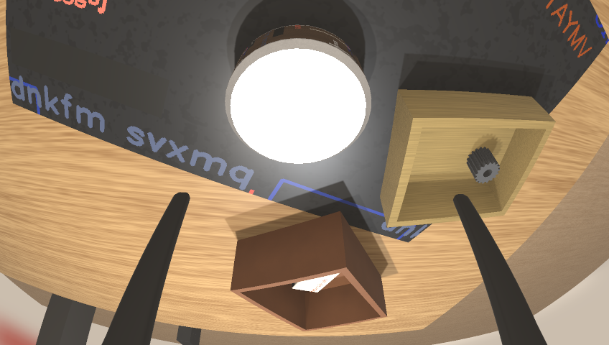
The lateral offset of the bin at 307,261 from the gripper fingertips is 6mm left.
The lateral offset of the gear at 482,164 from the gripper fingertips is 138mm right.
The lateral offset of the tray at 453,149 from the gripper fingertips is 116mm right.
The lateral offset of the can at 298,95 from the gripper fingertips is 12mm left.
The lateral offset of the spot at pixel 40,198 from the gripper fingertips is 351mm left.
